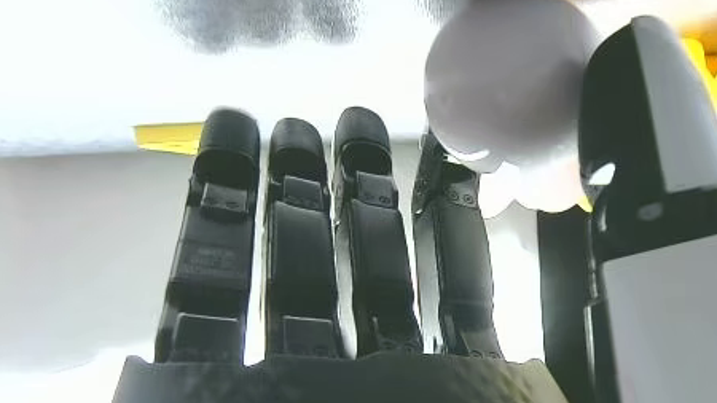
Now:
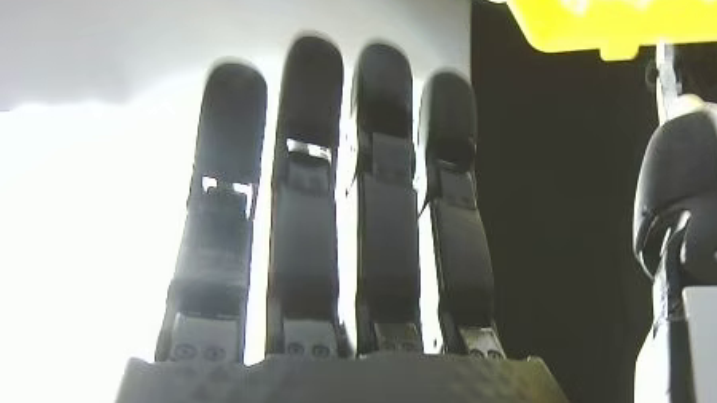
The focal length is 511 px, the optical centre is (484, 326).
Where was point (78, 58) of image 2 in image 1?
[151, 287]
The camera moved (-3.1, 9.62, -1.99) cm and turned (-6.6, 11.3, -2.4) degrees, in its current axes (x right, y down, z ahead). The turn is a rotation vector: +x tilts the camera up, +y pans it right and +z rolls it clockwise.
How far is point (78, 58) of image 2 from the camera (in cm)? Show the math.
In image 1: (151, 287)
Lens distortion: too large to triangulate
Estimated depth ≈ 30.4 cm
